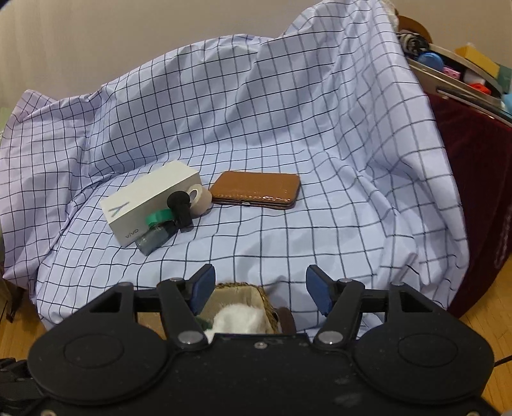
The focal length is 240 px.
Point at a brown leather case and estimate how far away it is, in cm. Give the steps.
Pixel: (256, 189)
Opposite edges: (210, 186), (299, 192)
Size in the image = √((299 − 210)² + (192 − 186)²) = 89 px
True size ≈ 15.6 cm
Distance from the camera = focal length × true size ÷ size in the image = 240 × 15.6 ÷ 89 = 42.1 cm
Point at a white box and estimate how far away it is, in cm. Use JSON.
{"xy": [150, 198], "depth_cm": 35.6}
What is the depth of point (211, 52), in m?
0.455
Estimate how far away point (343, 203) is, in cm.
35.3
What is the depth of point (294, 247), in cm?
31.0
